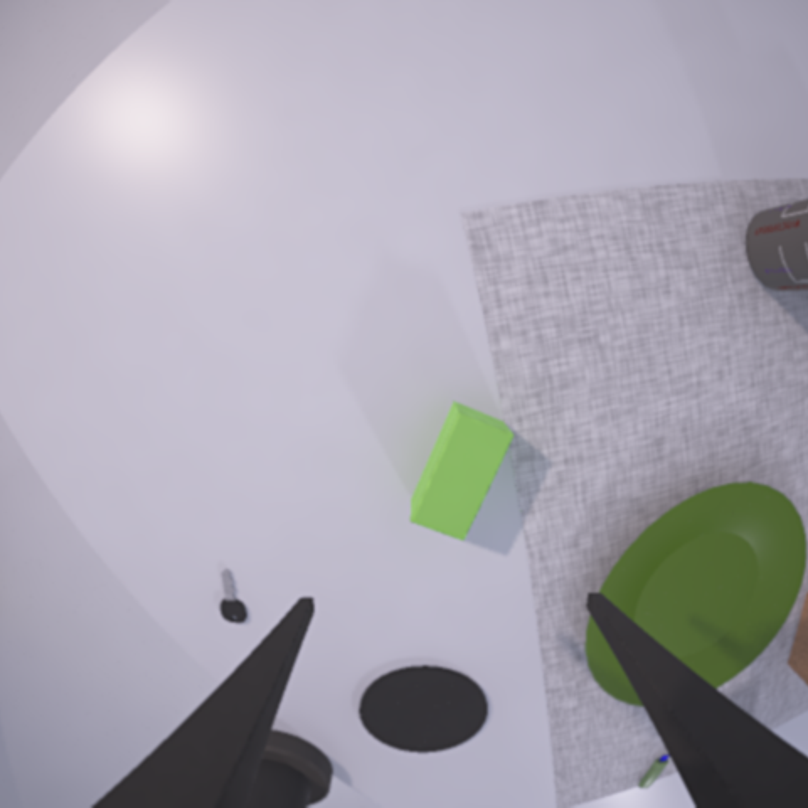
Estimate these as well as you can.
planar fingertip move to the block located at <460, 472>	Right: 1.0 cm and up: 1.6 cm.
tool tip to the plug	37.9 cm.
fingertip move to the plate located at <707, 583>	Right: 19.0 cm, down: 8.0 cm and forward: 13.6 cm.
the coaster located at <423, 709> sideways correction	Left: 0.7 cm.
